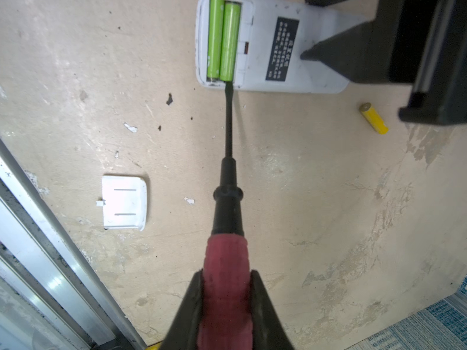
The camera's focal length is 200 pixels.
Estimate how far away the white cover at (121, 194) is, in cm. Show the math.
Actual span ≈ 4.9 cm
Opposite edges: (120, 228), (123, 175)
Span in pixels = √((123 − 120)² + (228 − 175)²) = 53 px
Depth = focal length × actual span / span in pixels = 200 × 4.9 / 53 = 18.5 cm
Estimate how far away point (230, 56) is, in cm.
14.3
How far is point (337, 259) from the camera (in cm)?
30.9
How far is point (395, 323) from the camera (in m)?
0.537
